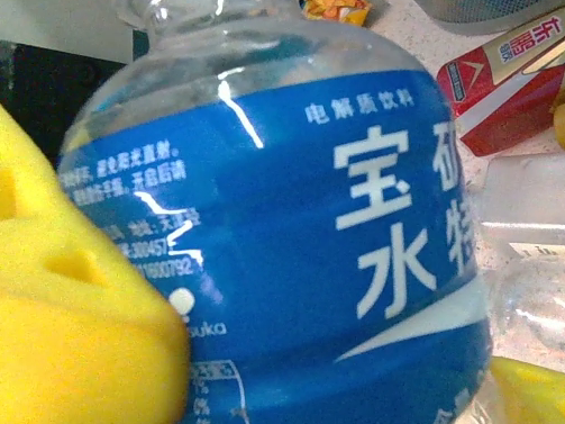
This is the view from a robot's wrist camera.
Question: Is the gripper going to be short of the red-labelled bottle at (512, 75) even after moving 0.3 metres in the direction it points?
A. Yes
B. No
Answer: B

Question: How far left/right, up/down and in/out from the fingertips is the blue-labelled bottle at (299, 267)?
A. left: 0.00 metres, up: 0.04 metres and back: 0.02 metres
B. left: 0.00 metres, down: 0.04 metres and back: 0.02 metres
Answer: A

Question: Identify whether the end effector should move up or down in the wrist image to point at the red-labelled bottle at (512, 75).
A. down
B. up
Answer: B

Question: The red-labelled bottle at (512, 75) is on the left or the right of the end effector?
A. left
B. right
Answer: B

